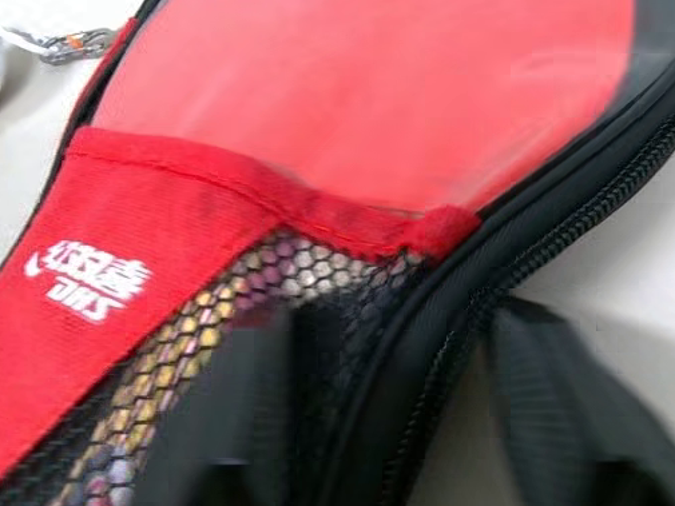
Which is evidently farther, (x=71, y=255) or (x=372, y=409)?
(x=71, y=255)

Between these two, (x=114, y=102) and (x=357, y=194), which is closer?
(x=357, y=194)

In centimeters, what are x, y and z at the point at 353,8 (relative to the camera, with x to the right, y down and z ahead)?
(0.4, -6.1, 13.3)

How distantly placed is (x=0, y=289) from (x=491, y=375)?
10.6 centimetres

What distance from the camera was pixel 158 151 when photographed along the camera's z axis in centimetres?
11.9

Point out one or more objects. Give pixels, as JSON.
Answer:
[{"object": "black mesh pocket", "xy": [131, 405]}]

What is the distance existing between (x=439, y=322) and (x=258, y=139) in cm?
6.2

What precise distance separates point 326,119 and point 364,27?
29 mm

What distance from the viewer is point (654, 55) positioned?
0.099 meters

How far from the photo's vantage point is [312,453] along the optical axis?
8.0cm

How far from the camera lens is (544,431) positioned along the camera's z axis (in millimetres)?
70

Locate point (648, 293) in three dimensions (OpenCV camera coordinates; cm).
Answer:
(5.8, 0.8, 9.8)

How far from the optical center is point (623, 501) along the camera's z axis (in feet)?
0.204

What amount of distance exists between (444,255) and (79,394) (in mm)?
69

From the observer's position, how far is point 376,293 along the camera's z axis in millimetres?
88

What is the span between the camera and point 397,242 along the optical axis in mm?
91

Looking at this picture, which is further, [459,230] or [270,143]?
[270,143]

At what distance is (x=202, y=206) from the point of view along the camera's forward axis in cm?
10.9
